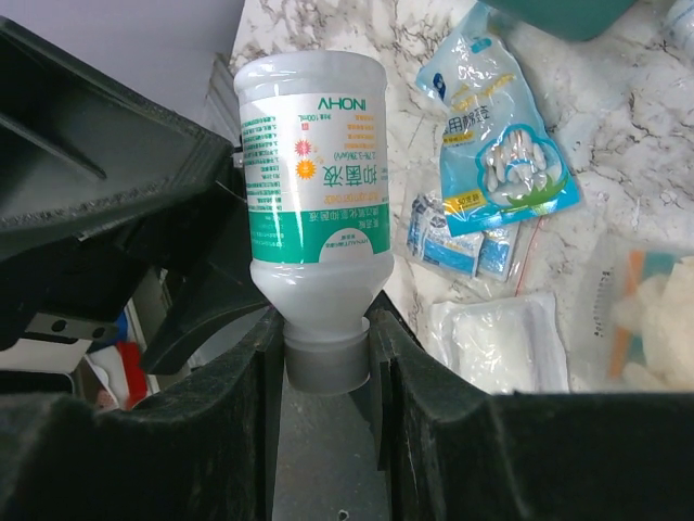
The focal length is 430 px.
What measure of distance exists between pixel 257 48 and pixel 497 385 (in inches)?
20.46

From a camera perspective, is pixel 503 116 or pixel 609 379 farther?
pixel 503 116

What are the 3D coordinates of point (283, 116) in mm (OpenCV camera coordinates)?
(-17, -38, 110)

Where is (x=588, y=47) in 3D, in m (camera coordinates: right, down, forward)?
(0.146, -0.131, 0.257)

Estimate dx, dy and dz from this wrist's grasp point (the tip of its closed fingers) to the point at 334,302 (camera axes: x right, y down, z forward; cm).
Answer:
(0.3, -0.7, -2.8)

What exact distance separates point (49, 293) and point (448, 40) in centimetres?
28.7

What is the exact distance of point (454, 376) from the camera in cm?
8.7

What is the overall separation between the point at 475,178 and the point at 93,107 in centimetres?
24.7

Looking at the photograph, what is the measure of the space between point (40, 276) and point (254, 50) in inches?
20.42

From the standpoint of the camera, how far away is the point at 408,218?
0.39m

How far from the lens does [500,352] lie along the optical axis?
12.02 inches

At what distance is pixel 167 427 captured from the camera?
0.05m

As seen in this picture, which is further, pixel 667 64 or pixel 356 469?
pixel 356 469

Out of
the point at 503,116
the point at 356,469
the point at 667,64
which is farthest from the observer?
the point at 356,469

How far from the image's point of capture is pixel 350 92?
0.365 ft

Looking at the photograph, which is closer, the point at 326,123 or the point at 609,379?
the point at 326,123

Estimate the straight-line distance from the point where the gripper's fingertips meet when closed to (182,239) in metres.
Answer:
0.10

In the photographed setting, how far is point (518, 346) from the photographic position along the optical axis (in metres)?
0.29

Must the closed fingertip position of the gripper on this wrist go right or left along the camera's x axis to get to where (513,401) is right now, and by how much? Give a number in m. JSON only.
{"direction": "right", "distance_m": 0.022}

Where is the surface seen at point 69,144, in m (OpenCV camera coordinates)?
(-0.075, -0.032, 0.114)

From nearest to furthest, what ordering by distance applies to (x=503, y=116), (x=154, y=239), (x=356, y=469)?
(x=154, y=239)
(x=503, y=116)
(x=356, y=469)

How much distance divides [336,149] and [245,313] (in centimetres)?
11.7

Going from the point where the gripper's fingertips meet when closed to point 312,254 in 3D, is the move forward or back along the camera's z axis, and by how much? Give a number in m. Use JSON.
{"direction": "back", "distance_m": 0.033}

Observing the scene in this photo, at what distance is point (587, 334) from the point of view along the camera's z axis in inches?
10.63

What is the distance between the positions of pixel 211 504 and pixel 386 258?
7.8 cm

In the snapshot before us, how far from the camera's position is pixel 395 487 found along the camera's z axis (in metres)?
0.10

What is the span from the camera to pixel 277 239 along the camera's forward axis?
11.8cm
